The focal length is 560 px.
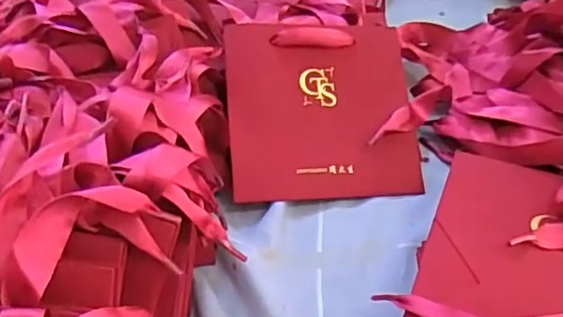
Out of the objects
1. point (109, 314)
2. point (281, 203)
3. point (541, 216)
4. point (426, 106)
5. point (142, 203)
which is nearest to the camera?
point (109, 314)

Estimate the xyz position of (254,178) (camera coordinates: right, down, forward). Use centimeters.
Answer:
(-2.0, 1.4, 40.2)

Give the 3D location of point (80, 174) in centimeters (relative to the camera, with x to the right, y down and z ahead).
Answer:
(-9.8, 0.8, 27.0)

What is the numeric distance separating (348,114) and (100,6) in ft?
0.652

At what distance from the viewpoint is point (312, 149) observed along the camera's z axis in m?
0.417

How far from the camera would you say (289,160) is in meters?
0.411

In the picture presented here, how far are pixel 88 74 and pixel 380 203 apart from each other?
23.0 centimetres

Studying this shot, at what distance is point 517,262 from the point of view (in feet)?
1.060

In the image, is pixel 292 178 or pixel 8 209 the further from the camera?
pixel 292 178

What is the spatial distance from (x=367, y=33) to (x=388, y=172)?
120 mm

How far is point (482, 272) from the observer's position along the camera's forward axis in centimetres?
32.0

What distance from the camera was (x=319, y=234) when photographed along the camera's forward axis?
0.388 meters

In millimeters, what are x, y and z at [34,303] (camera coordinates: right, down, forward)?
(-106, 63, 235)

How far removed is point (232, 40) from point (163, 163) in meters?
0.177

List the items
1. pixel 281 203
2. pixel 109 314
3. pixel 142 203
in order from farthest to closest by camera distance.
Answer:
pixel 281 203
pixel 142 203
pixel 109 314

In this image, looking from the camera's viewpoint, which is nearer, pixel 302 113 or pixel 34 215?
pixel 34 215

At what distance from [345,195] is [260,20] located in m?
0.157

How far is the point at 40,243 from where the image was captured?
247 millimetres

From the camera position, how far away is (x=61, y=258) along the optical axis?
25.3cm

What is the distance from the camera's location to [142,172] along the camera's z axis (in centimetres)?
28.1

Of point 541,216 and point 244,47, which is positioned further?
point 244,47

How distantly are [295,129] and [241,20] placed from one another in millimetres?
103

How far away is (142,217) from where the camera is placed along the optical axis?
0.881 feet
